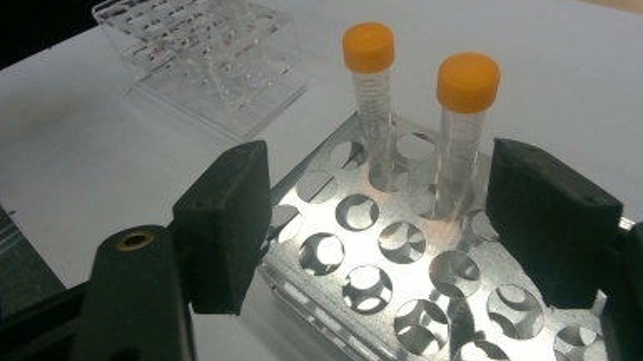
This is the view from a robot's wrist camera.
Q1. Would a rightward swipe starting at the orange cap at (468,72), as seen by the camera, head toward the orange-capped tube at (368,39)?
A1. no

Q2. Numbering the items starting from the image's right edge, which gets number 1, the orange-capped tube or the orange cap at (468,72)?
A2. the orange cap

